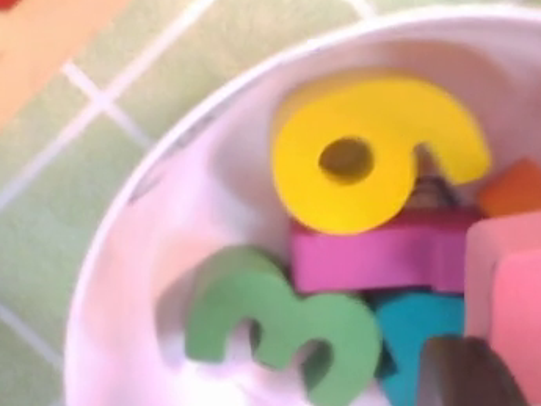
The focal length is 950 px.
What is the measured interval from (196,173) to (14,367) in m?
0.06

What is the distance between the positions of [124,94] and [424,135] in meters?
0.06

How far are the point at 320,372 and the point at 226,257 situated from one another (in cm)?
3.1

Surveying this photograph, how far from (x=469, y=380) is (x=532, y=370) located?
0.079 ft

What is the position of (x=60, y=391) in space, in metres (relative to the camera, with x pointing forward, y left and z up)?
(0.208, 0.046, -0.041)

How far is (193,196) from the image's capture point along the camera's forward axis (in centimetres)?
18.8

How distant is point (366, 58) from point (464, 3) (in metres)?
0.02

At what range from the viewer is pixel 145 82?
0.609 feet

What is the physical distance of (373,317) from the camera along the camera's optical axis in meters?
0.19

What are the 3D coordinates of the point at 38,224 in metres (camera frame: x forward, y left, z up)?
(0.195, 0.048, -0.005)

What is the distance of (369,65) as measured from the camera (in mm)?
179

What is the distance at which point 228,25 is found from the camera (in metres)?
0.18

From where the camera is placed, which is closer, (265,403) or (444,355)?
(444,355)

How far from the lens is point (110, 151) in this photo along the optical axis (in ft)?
0.62

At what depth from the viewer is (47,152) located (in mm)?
190

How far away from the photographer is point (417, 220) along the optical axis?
18.5 cm

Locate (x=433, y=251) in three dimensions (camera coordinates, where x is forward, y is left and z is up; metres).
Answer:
(0.183, -0.031, -0.009)

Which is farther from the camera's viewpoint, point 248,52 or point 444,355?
point 248,52

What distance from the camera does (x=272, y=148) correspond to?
0.17 metres

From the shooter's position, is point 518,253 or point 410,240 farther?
point 410,240

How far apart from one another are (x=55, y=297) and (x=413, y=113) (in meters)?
0.08
